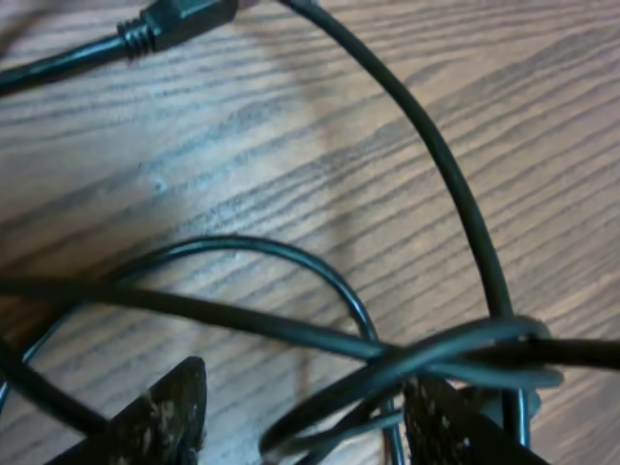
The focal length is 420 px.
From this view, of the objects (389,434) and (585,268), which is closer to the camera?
(389,434)

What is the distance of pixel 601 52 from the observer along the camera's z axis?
205mm

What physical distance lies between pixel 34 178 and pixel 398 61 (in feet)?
0.426

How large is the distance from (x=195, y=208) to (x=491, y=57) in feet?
0.460

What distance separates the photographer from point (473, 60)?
175 millimetres

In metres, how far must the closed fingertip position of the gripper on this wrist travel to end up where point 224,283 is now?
0.054

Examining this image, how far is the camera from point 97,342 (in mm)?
124

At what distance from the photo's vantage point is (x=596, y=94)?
205 mm

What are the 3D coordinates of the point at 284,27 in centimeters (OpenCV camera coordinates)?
(-0.9, -7.0, 14.3)

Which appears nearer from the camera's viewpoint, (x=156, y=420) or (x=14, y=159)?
(x=156, y=420)

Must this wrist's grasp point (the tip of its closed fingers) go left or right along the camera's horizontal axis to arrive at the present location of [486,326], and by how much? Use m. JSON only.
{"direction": "right", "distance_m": 0.037}

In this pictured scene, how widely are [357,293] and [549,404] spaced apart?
0.121m

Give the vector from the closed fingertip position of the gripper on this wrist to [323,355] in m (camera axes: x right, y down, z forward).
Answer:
(0.005, 0.011, 0.057)

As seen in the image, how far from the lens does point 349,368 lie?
0.157m

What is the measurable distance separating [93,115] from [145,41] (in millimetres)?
26

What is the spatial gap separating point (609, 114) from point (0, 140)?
0.256 m

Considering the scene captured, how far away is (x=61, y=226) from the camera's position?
4.72 inches

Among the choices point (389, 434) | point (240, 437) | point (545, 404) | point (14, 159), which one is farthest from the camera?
point (545, 404)

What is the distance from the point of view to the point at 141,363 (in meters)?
0.129

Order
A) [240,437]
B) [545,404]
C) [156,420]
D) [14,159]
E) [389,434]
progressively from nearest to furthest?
[156,420] → [14,159] → [240,437] → [389,434] → [545,404]

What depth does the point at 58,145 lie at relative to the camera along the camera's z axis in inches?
4.68

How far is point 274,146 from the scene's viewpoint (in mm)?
143

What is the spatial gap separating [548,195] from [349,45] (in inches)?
4.66

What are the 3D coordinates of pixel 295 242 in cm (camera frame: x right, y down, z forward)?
(-0.5, 0.3, 14.7)

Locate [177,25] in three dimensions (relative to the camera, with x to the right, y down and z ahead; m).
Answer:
(-0.039, -0.061, 0.123)

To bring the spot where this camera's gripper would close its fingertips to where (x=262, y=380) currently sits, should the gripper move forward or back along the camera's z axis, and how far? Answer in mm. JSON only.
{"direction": "forward", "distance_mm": 49}

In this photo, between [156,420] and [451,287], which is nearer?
[156,420]
